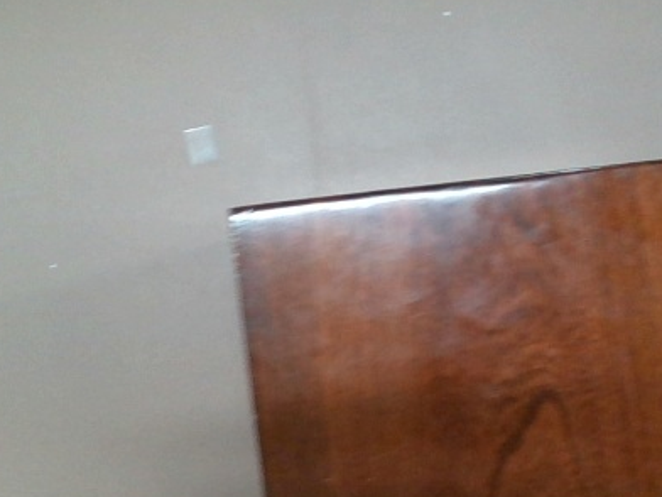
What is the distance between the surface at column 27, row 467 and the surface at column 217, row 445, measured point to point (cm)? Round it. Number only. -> 17
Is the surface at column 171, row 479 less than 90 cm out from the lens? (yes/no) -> yes
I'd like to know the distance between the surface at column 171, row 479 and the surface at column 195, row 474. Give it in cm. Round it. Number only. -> 2
